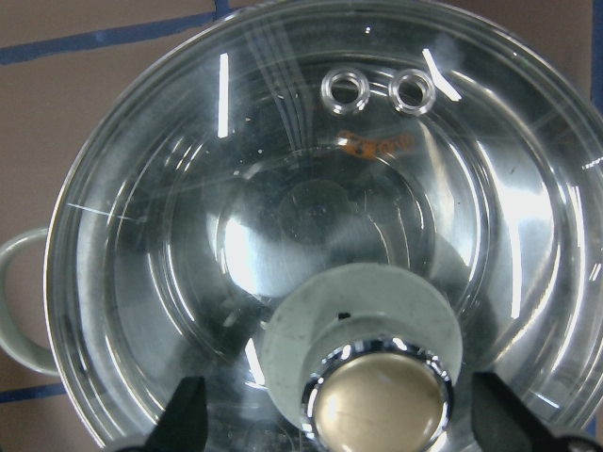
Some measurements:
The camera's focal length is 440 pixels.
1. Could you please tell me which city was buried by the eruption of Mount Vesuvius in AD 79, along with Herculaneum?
Pompeii
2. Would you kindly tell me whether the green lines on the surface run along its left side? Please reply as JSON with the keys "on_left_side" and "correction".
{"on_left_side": true, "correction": "The lines are blue, not green."}
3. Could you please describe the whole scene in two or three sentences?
A round, see-through lid with a pale, shiny-rimmed knob is seen from above, with bright reflections across it. A pale curved handle sticks out on the left, and the brown surface underneath is marked with blue lines. Dark gripper fingers are visible at the bottom, on either side of the knob.
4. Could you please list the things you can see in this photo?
I can see a clear round lid with a knob, a pale curved handle, a brown surface with blue lines, and dark gripper fingers.
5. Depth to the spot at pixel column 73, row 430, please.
approx. 0.345 meters
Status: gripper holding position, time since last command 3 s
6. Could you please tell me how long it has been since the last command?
It has been 3 s since the last command.
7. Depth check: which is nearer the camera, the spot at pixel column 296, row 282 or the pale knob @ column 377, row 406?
the pale knob @ column 377, row 406
